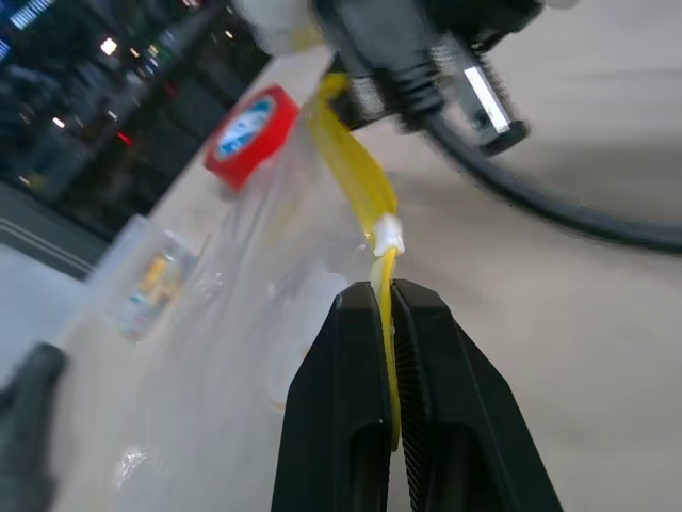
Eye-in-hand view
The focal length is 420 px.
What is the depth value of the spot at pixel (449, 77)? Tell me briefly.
Somewhere near 0.116 metres.
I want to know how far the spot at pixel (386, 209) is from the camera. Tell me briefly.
About 0.109 metres from the camera.
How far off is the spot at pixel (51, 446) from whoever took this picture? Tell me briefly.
Depth: 0.380 metres.
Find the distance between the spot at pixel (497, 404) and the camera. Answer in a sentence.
I'd say 0.062 metres.
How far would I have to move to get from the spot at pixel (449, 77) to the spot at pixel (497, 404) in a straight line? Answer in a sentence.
It comes to 0.090 metres.
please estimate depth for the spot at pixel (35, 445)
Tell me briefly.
About 0.358 metres.
